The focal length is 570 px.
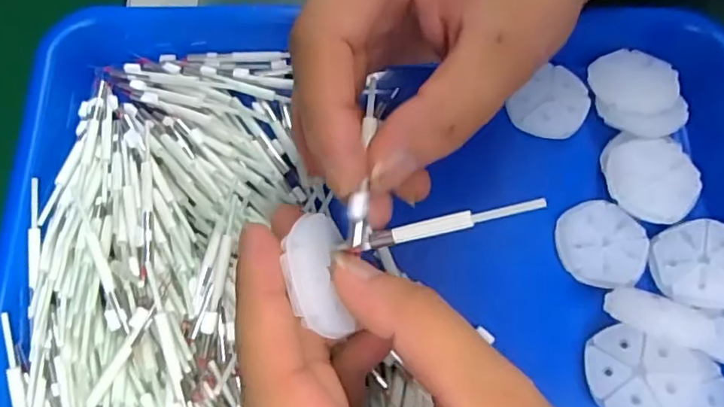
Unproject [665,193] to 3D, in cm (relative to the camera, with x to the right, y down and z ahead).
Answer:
(13.1, -0.5, 26.9)

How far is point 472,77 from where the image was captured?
180mm

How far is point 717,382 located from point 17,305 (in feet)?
0.941

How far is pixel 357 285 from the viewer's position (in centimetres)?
17.1

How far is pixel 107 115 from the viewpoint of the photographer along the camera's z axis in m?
0.253

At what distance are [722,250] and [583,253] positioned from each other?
53mm

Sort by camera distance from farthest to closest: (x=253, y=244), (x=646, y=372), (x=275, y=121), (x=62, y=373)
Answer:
(x=275, y=121), (x=646, y=372), (x=62, y=373), (x=253, y=244)

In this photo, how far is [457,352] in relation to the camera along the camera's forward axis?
0.539 feet

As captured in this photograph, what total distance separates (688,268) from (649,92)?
82mm

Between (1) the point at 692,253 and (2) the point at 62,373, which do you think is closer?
(2) the point at 62,373

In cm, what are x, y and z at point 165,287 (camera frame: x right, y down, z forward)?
(-7.8, 3.3, 21.9)

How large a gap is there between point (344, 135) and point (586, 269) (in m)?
0.146

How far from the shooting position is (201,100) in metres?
0.263

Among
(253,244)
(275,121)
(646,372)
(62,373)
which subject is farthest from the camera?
(275,121)

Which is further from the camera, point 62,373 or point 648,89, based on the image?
point 648,89

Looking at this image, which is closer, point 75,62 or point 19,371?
point 19,371

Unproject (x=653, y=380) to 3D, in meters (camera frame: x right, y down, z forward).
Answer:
(0.111, 0.068, 0.243)

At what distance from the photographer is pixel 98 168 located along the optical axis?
24.4 cm

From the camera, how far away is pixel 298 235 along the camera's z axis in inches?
6.73

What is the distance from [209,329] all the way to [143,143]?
0.092 m

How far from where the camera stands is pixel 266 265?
0.165 m

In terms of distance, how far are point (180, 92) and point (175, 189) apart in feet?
0.173

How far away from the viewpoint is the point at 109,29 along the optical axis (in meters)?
0.261
